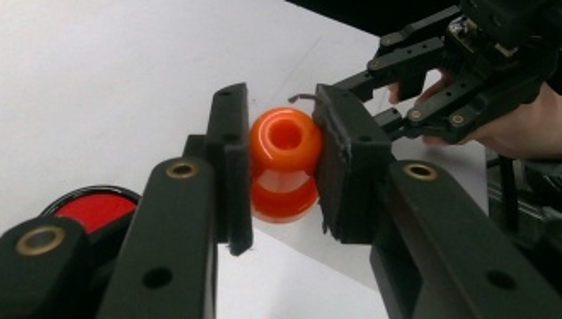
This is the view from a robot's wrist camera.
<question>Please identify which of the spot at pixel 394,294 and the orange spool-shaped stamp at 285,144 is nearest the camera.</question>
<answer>spot at pixel 394,294</answer>
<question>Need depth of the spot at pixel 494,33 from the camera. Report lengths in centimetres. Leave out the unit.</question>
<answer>20.5</answer>
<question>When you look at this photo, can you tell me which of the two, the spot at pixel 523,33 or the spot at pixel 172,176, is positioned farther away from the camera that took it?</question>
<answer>spot at pixel 523,33</answer>
